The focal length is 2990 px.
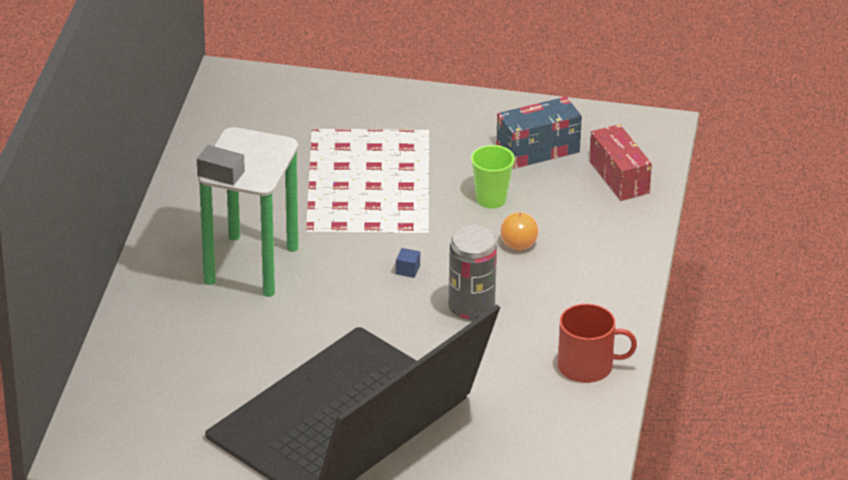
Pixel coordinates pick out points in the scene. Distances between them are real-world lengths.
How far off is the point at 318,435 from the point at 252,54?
2050 millimetres

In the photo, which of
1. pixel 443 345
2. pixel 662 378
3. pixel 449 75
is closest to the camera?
pixel 443 345

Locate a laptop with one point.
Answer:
(336, 382)

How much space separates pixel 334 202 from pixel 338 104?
291 mm

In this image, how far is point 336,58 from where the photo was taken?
6610mm

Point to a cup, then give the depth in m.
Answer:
[492,175], 5.134 m

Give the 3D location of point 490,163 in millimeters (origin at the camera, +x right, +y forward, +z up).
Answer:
(116, 5200, 133)

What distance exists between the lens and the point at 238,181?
4.88 m

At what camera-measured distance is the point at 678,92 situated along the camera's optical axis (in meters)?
6.52

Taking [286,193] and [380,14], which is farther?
[380,14]

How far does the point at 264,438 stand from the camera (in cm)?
470.5

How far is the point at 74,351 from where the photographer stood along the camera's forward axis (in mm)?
4846

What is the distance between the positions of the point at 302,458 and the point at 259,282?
45.7 centimetres

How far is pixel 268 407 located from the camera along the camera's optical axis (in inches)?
187.50

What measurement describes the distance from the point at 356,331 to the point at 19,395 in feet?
2.07

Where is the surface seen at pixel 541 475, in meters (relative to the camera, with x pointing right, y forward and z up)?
(0.183, 4.663, -0.367)

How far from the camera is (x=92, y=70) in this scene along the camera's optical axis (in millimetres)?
4742

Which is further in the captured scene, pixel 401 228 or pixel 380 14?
pixel 380 14

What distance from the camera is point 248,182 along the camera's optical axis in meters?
4.88
